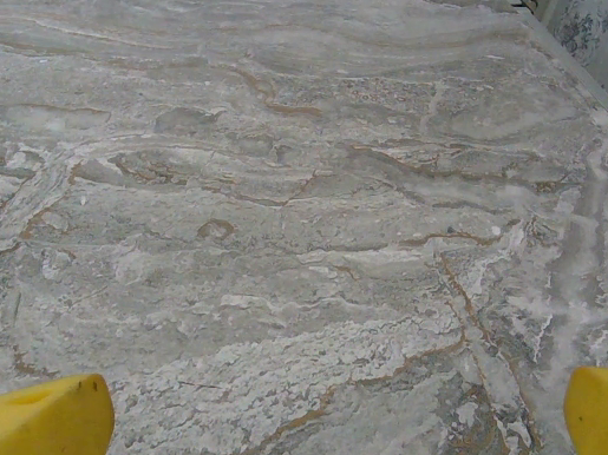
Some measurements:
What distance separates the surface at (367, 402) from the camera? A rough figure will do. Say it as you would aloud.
Six inches
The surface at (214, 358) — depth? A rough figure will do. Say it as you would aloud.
Six inches
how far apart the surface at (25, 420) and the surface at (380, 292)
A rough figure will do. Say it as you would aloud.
Five inches
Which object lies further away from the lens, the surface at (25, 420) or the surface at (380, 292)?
The surface at (380, 292)
